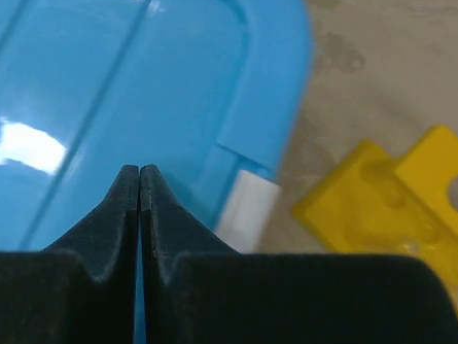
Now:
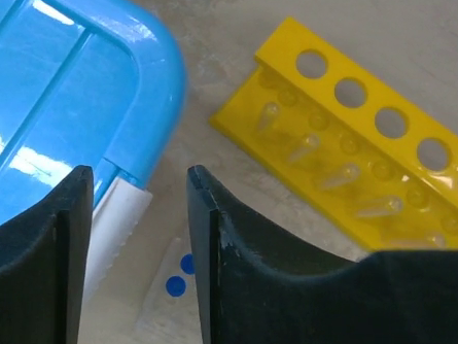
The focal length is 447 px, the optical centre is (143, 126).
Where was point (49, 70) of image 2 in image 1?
moved
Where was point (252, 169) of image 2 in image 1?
hidden
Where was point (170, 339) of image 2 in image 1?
out of view
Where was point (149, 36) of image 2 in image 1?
moved
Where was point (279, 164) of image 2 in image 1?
hidden
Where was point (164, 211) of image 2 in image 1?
hidden
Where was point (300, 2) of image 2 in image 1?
[431, 82]
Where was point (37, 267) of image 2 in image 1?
on the gripper
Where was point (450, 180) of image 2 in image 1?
out of view
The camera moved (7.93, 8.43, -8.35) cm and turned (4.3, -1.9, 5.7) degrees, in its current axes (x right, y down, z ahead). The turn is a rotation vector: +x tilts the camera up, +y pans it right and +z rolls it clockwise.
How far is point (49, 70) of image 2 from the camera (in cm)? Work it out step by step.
Match in image 1: it moved, so can't triangulate
Depth ≈ 21.9 cm
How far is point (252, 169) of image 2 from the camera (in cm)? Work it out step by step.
Match in image 1: hidden, so can't triangulate
Depth ≈ 37.7 cm
